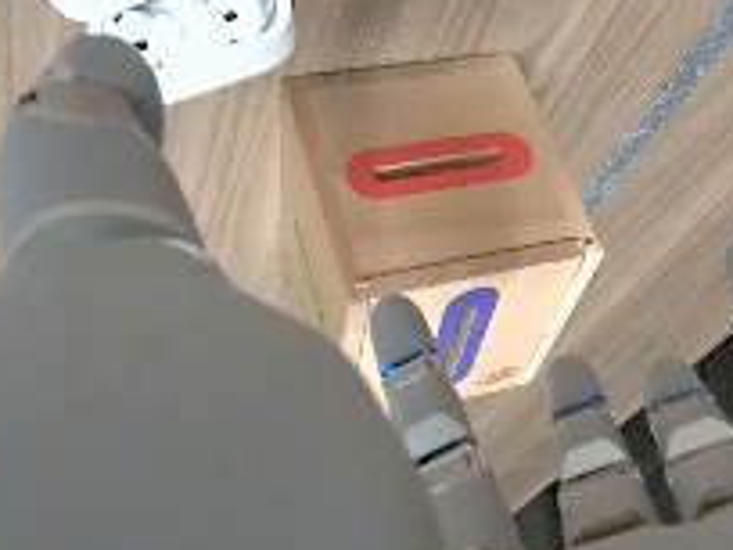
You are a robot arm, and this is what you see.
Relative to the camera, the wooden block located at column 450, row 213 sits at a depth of 0.263 m.
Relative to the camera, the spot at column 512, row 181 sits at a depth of 0.273 m.
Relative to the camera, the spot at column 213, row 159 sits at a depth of 0.308 m.
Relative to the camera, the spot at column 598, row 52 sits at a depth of 0.315 m.
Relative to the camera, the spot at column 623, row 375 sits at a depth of 0.609 m.
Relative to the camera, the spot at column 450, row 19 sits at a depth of 0.285 m.
